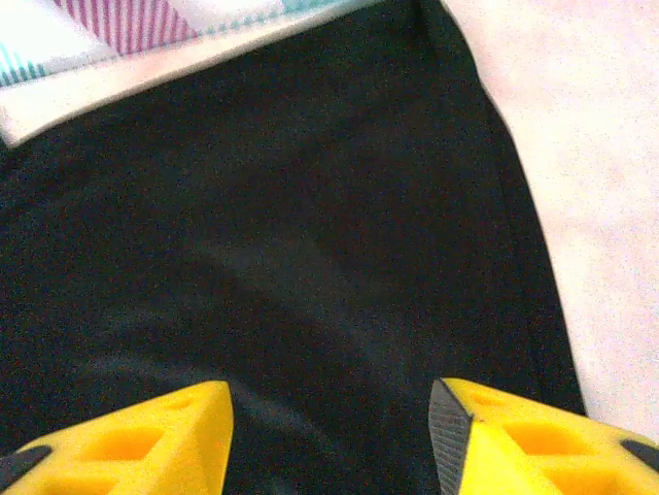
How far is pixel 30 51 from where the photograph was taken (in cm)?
37.8

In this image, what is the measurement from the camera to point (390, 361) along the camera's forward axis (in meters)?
0.25

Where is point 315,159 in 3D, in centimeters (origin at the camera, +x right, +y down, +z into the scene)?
(-0.7, -6.4, 29.1)

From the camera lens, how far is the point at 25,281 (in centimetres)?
35.6

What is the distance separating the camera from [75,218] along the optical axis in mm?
352

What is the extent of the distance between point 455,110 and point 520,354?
0.514 ft

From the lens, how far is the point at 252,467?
268 millimetres

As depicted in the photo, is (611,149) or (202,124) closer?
(611,149)

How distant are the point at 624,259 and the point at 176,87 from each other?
0.35 metres

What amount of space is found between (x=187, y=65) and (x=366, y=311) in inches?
10.25

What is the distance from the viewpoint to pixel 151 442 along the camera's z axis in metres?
0.07

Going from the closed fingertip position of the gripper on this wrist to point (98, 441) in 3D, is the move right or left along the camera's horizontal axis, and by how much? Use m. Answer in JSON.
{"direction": "left", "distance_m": 0.040}

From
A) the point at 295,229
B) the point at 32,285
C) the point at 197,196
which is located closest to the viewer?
the point at 295,229

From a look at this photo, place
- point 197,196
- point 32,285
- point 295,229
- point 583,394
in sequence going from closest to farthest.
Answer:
1. point 583,394
2. point 295,229
3. point 197,196
4. point 32,285

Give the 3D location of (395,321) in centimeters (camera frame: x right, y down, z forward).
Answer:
(4.5, 4.5, 25.4)

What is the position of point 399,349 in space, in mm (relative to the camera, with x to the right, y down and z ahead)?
(46, 62, 251)

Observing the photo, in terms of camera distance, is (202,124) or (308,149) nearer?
(308,149)

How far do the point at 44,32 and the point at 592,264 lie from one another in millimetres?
466

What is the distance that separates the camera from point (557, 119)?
9.73 inches

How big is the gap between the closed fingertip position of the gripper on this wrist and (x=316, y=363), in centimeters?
17.9

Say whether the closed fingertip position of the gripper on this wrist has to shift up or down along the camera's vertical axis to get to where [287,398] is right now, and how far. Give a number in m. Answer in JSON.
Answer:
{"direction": "down", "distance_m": 0.064}

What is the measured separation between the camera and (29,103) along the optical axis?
0.41 m

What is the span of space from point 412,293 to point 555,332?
83 millimetres

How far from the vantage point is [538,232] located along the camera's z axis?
0.24 meters

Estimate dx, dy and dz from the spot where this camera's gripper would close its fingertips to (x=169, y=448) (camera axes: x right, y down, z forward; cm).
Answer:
(-2.6, -0.4, -2.9)

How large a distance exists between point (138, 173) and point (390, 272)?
0.750 ft

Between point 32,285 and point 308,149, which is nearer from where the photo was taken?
point 308,149
